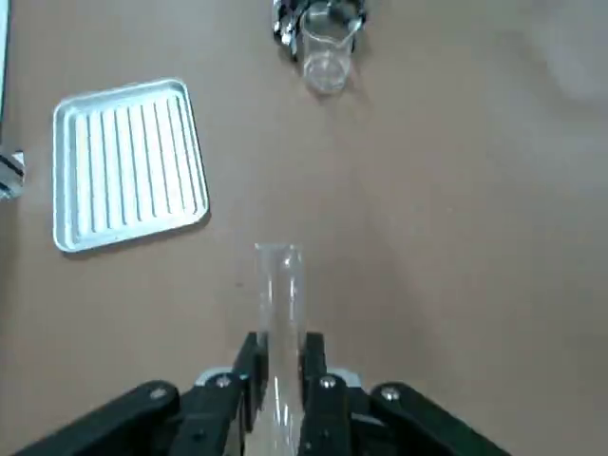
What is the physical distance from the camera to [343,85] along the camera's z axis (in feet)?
1.927

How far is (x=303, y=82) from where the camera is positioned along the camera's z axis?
0.589 m

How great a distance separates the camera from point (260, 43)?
2.043 ft

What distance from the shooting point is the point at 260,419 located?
0.162 m

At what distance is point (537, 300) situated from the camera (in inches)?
17.80

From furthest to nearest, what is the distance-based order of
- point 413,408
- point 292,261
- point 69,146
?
1. point 69,146
2. point 292,261
3. point 413,408

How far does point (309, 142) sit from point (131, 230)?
27.2cm

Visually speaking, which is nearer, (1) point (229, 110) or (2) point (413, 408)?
(2) point (413, 408)

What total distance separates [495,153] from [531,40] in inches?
10.40

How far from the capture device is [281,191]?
508mm

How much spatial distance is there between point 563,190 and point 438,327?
280mm

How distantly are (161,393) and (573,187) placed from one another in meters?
0.599

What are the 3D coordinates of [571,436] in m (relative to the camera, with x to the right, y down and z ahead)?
(0.285, 0.218, 0.393)

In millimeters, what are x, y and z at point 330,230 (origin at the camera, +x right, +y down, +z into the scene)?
(32, -4, 486)

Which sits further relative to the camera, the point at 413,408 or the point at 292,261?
the point at 292,261

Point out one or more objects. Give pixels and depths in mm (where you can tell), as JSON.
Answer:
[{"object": "clear test tube", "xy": [278, 304]}, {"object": "beaker", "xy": [326, 49]}, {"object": "tray", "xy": [130, 163], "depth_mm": 518}]

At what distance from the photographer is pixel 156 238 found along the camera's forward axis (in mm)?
477

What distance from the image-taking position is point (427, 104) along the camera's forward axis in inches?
22.63
